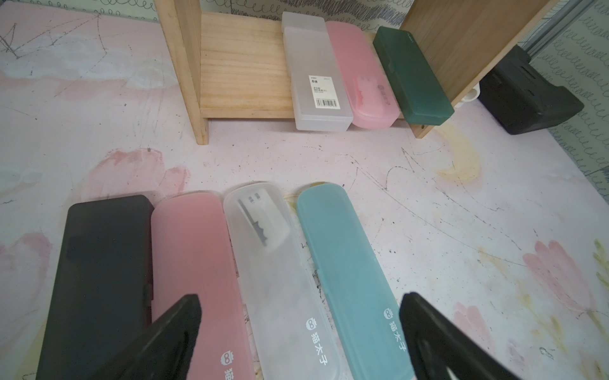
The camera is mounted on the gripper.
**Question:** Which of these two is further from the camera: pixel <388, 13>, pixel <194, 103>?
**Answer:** Pixel <388, 13>.

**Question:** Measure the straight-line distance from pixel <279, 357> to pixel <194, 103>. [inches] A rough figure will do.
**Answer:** 10 inches.

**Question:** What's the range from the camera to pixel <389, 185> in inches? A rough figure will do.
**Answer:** 14 inches.

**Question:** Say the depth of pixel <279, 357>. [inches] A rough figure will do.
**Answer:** 8 inches.

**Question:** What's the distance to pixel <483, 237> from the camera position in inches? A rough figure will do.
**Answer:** 13 inches.

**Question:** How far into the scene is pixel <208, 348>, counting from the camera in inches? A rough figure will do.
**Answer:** 8 inches.

